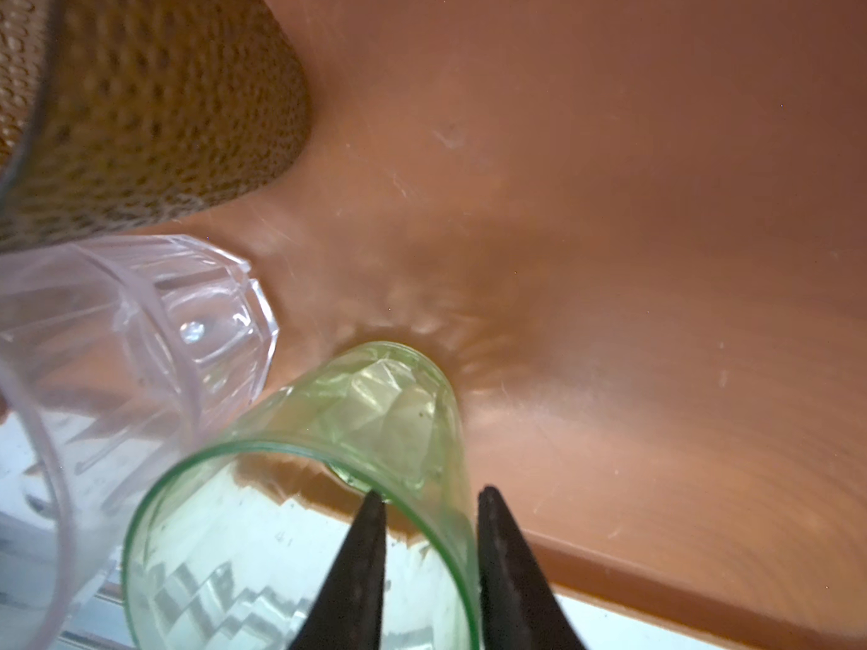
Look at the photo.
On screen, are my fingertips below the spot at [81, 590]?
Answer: No.
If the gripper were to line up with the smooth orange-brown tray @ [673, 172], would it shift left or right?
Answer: I'd say right.
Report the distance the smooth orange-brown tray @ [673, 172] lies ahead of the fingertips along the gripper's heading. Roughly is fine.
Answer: Looks like 0.07 meters.
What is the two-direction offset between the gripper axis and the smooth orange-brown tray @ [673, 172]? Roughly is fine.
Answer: Move 0.08 meters to the right and 0.05 meters up.
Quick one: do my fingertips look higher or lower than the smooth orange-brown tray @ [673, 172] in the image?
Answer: The fingertips are lower in the image.
